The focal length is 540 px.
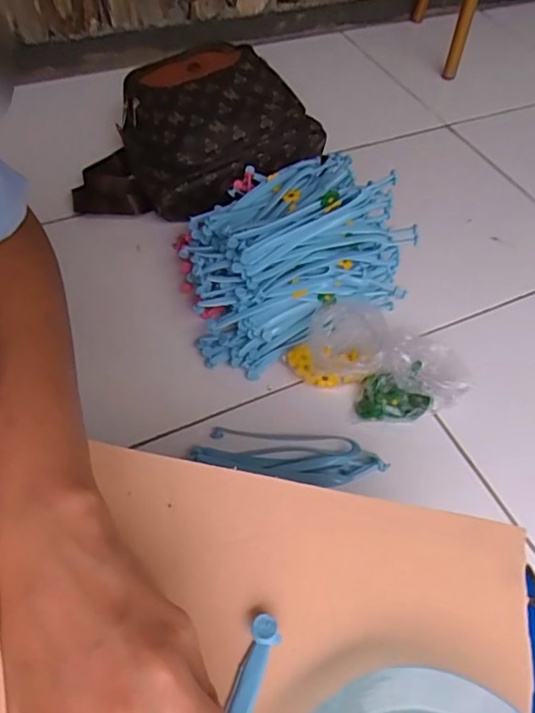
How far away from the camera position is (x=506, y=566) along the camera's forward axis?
0.943ft

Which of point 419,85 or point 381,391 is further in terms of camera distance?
point 419,85

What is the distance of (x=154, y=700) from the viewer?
0.639 ft

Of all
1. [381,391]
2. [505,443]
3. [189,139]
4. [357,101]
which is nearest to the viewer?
[381,391]

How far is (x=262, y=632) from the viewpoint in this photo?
26.1 cm

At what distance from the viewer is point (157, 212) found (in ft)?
2.51

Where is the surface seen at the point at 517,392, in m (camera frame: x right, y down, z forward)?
(0.399, 0.057, 0.856)

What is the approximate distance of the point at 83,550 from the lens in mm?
221

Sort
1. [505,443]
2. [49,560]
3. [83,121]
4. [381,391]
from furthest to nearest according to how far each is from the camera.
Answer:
1. [83,121]
2. [505,443]
3. [381,391]
4. [49,560]

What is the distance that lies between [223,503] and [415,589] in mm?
112

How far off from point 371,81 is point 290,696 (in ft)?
3.66

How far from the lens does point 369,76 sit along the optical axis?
1.08 metres

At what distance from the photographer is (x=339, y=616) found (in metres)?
0.28

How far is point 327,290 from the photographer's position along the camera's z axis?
63.3 cm

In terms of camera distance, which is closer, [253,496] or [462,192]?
[253,496]

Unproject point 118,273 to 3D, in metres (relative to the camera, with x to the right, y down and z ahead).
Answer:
(-0.205, -0.114, 0.744)

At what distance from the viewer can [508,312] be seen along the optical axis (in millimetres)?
815

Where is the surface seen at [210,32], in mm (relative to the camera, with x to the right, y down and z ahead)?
(-110, -625, 1034)

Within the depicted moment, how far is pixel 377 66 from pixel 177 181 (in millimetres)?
581

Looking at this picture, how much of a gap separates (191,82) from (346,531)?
64.9cm

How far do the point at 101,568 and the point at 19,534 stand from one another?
0.120ft

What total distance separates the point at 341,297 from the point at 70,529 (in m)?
0.47
